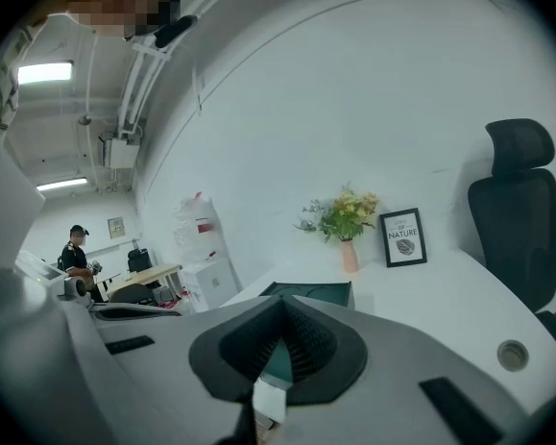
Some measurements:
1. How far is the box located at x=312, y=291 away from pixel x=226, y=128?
roughly 106.4 centimetres
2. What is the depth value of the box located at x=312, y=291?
roughly 36.0 centimetres
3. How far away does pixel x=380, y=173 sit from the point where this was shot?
roughly 47.8 centimetres
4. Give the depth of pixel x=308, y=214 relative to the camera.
roughly 59.1 centimetres
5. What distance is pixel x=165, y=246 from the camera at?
roughly 203.6 centimetres
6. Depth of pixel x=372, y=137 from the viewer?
roughly 46.4 centimetres
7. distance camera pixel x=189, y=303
roughly 120.2 centimetres
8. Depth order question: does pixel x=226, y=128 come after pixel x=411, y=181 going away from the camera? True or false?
true
